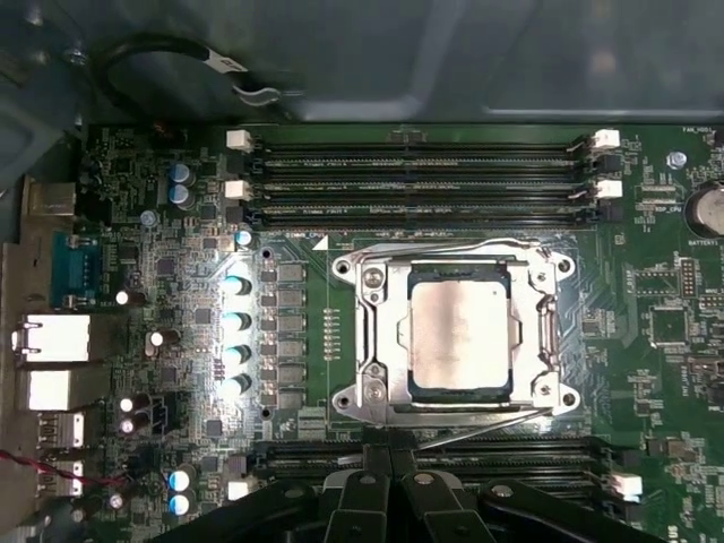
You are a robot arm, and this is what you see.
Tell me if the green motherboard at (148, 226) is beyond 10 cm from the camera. yes
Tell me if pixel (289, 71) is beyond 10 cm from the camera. yes
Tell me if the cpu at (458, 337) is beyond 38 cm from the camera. no
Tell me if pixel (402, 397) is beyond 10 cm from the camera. yes
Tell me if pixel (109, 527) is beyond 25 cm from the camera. no
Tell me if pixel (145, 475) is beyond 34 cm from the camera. no
